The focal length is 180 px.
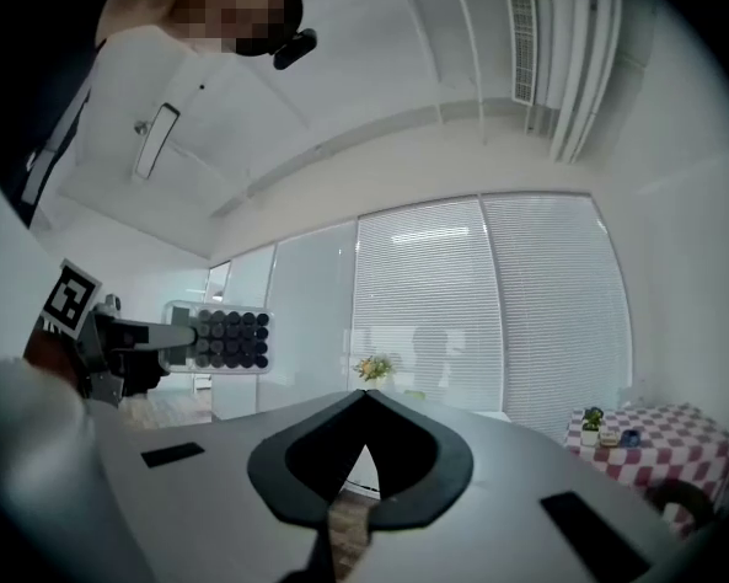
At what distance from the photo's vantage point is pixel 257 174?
2203 millimetres

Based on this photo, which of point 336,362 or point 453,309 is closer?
point 453,309

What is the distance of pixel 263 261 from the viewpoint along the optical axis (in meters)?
2.090

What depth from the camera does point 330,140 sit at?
1.836 m

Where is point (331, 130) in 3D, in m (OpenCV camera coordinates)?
(-0.389, -1.790, 1.695)

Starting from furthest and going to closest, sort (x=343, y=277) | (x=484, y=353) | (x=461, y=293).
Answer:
1. (x=343, y=277)
2. (x=461, y=293)
3. (x=484, y=353)

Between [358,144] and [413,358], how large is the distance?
239.6cm

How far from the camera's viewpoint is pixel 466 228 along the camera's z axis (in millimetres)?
1219

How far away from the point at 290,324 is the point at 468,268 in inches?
61.20

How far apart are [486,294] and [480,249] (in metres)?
0.329

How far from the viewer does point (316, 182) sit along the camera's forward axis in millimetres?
2059

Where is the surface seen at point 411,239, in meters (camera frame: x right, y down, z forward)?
(0.359, -0.406, 1.380)

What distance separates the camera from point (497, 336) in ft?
3.203

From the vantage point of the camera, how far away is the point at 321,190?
1.971 m

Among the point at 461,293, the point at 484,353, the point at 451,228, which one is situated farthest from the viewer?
the point at 451,228

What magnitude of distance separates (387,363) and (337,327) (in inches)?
21.62

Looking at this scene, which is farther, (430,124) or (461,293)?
(430,124)

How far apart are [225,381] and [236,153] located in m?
2.884

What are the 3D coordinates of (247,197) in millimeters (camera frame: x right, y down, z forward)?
(-1958, -1568, 2655)

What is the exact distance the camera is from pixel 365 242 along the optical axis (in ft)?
5.069

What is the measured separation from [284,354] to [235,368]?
1.585m

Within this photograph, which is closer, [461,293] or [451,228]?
[461,293]

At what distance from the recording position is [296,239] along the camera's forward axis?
1.928 meters
